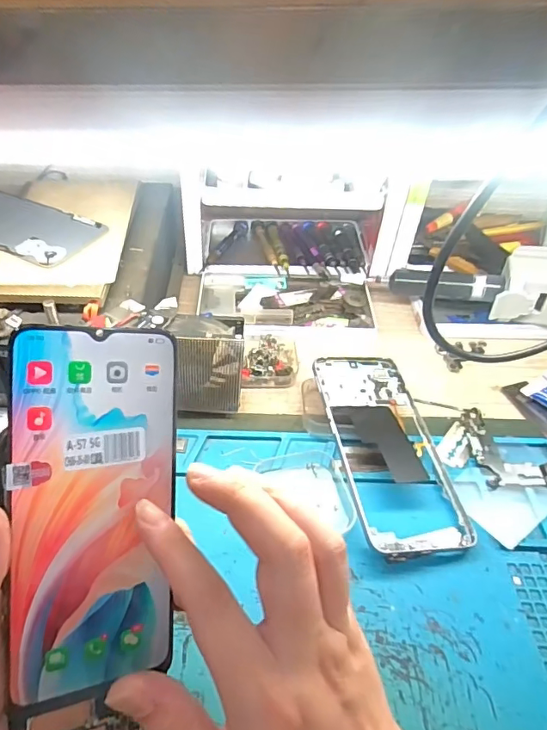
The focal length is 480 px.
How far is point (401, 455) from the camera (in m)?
0.357
